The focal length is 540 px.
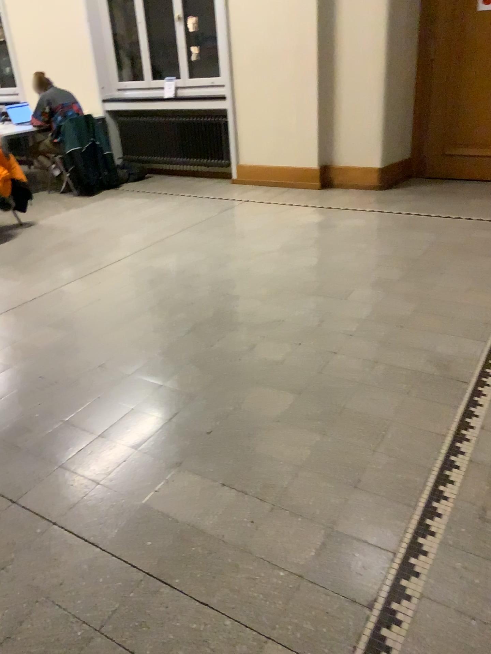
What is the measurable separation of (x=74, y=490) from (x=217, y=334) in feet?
3.96

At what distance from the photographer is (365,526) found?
5.49 feet

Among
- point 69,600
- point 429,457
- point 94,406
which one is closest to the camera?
point 69,600

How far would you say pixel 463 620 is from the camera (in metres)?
1.39

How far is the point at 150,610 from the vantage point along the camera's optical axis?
4.82 ft

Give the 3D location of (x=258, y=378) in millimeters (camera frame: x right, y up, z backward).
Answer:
(63, -265, -2477)

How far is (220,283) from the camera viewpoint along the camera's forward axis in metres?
3.54

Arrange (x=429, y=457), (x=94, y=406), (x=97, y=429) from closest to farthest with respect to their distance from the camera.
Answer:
(x=429, y=457)
(x=97, y=429)
(x=94, y=406)

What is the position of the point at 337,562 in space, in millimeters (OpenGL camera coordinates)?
(268, -697, -1565)

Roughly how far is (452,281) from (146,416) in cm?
210

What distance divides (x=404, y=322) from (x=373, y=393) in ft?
2.33

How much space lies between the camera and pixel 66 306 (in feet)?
11.1

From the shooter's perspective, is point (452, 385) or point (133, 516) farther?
point (452, 385)

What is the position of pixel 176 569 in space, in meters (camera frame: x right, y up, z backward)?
(-0.20, -0.72, -1.58)

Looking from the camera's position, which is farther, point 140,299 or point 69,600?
point 140,299

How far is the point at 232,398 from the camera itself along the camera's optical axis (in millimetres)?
2344

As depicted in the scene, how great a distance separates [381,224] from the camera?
14.6 ft

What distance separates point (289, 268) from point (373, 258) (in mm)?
599

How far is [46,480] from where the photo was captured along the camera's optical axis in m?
1.96

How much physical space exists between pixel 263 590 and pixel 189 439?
2.38 ft

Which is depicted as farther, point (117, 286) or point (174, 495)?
point (117, 286)

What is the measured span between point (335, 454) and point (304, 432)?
0.57 feet

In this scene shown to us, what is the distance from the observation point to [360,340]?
2.74m
